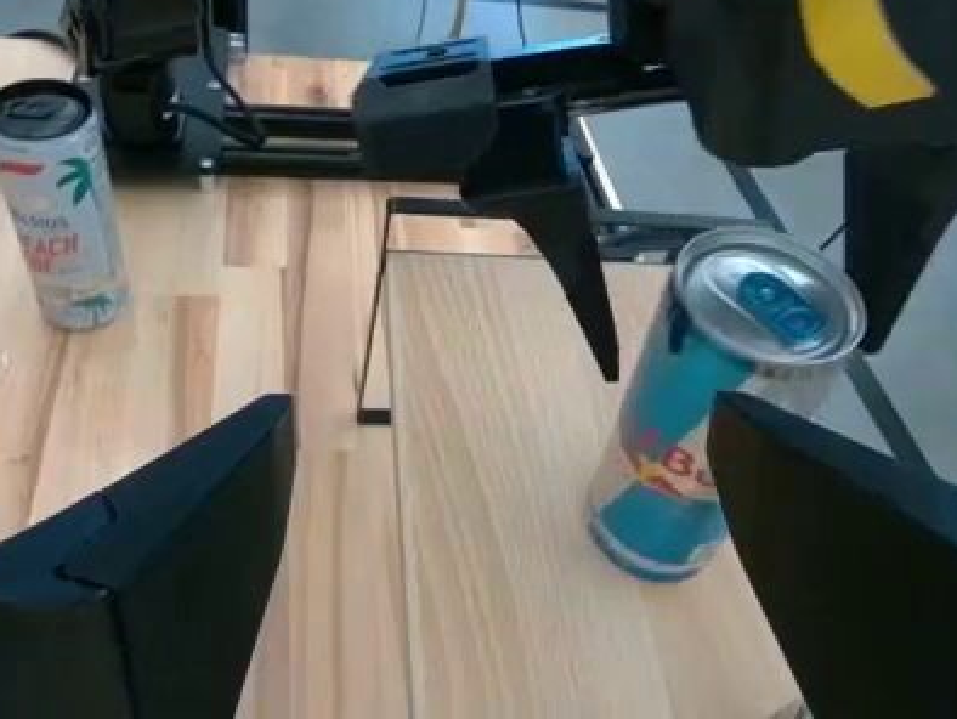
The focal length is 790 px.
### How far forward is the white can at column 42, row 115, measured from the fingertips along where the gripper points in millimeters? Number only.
329

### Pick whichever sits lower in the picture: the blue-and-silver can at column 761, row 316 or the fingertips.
the fingertips

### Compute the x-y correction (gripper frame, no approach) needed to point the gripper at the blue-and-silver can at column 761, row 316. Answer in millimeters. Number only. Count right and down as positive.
[80, 30]

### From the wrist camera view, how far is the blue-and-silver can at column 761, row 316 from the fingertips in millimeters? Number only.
137

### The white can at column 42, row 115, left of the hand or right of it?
left

